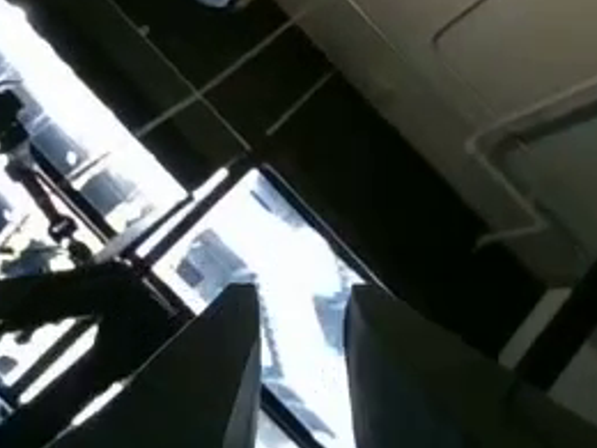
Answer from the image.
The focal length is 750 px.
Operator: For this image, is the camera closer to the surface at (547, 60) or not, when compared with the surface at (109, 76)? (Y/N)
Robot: Y
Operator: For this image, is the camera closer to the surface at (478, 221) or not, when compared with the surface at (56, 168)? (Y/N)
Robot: N
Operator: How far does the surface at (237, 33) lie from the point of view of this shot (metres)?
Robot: approx. 3.70 m
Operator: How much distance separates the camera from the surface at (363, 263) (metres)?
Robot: approx. 3.86 m
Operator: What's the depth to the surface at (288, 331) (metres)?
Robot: approx. 3.85 m
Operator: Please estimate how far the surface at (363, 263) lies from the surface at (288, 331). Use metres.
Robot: approx. 0.52 m
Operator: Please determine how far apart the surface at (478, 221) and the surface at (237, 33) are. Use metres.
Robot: approx. 1.61 m
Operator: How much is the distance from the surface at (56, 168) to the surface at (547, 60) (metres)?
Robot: approx. 2.22 m
